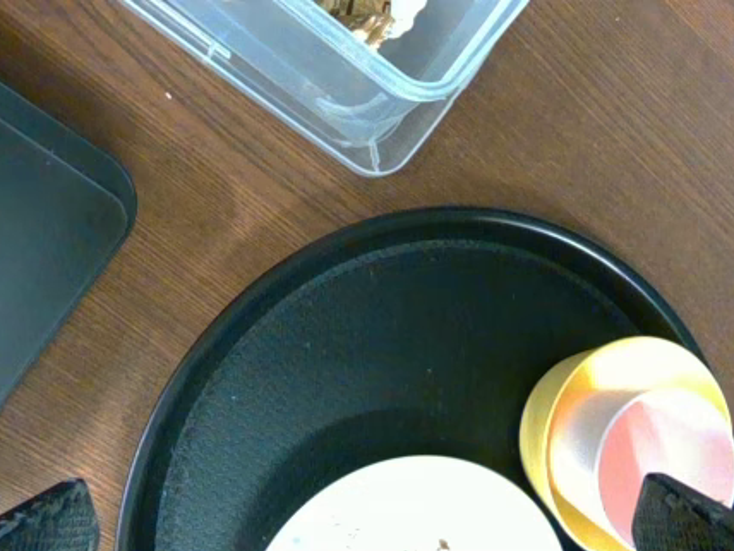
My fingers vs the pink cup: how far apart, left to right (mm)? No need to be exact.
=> 118 right
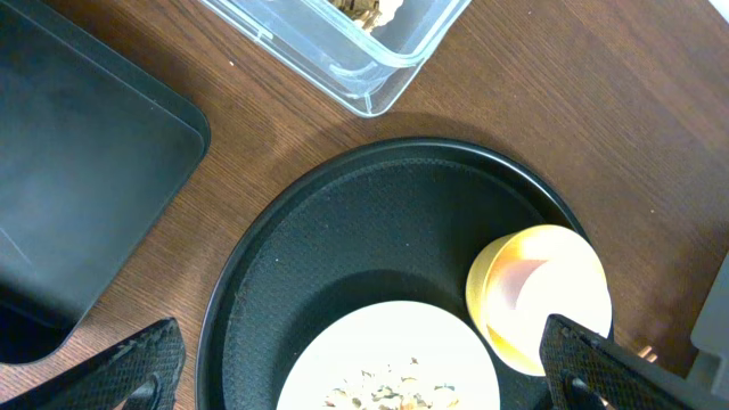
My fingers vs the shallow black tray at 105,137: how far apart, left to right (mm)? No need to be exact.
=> 184 left
